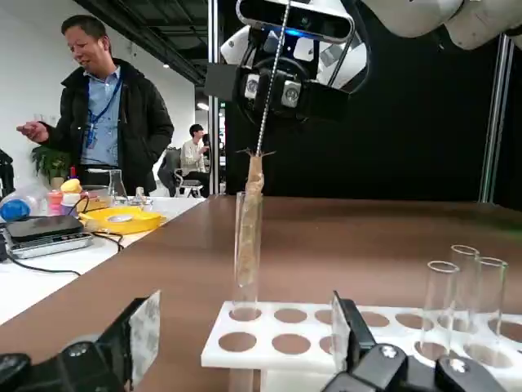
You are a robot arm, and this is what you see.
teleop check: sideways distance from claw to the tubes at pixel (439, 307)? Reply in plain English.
From here, 10.7 centimeters to the right.
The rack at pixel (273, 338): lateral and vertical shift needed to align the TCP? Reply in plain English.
Shift it 1.5 centimeters to the right and 4.0 centimeters down.
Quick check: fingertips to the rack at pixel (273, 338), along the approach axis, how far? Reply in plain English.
3.5 centimeters more.
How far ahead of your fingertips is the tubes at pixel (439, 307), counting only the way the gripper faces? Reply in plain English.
About 2.0 centimeters.
